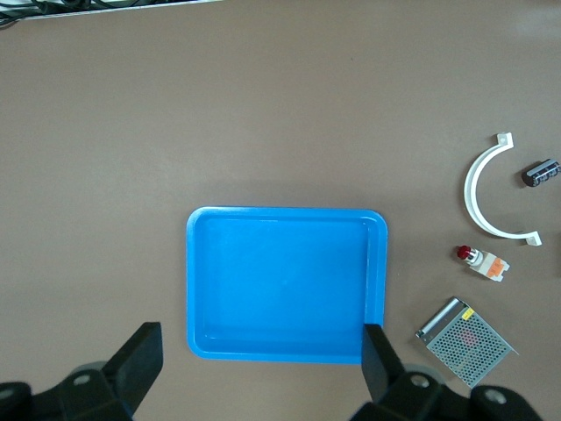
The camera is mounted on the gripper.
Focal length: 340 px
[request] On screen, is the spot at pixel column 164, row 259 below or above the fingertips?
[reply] Above.
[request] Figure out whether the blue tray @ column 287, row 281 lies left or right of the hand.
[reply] Right.
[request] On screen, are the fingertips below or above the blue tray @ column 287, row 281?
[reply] Below.
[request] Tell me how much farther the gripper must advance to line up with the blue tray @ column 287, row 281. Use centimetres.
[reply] 42.7 cm.
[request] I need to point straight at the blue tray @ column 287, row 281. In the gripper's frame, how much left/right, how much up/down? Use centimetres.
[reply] Right by 1.6 cm, down by 9.3 cm.
